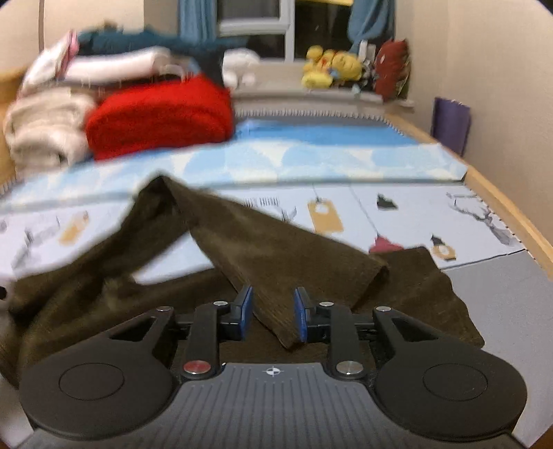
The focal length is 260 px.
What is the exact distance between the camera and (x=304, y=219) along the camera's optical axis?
0.542 m

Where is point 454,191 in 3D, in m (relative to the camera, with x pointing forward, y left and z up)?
(0.650, -0.556, 0.127)

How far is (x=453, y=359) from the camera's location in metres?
0.052

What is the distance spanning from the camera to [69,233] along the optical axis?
501 millimetres

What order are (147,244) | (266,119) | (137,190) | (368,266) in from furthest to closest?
(266,119)
(137,190)
(147,244)
(368,266)

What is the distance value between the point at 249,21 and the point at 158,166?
174.4cm

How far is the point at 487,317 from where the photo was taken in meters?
0.319

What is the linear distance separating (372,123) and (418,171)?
0.588m

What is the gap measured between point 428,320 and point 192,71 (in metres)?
1.140

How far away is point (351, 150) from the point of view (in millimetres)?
862

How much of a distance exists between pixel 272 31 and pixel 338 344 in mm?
2314

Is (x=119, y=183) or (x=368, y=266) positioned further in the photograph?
(x=119, y=183)

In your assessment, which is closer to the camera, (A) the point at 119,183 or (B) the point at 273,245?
(B) the point at 273,245

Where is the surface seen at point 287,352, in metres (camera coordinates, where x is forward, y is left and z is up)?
(0.302, -0.017, -0.152)

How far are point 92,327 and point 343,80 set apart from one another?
5.082 feet

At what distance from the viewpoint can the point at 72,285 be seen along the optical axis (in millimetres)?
313

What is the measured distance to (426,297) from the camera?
360 millimetres

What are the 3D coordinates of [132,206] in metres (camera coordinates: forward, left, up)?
(0.449, 0.275, 0.051)

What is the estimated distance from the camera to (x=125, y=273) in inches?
15.79

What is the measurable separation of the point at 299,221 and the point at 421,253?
0.259 meters

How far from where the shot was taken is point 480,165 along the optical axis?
0.974 meters

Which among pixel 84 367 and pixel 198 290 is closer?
pixel 84 367

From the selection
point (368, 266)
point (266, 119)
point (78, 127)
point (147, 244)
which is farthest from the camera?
point (266, 119)
